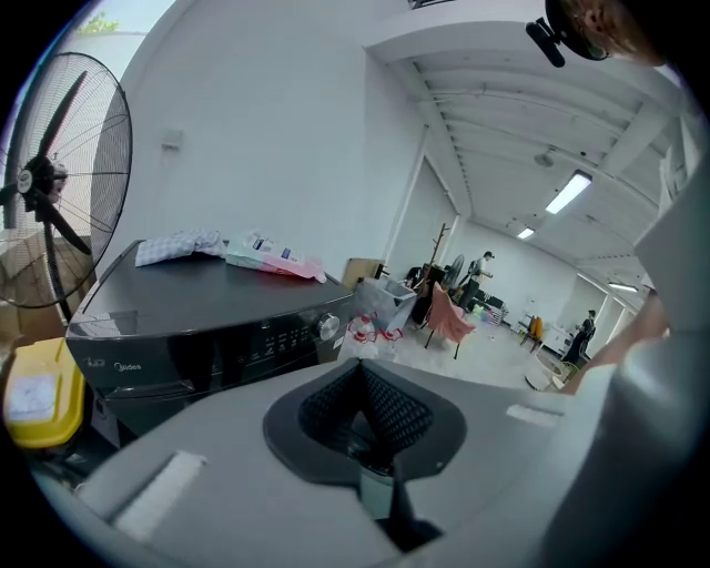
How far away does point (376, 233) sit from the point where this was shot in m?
Close to 1.635 m.
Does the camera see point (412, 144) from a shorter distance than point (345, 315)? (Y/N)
N.
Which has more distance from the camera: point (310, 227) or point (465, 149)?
Probably point (465, 149).
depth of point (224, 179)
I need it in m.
Depth: 0.599 m.
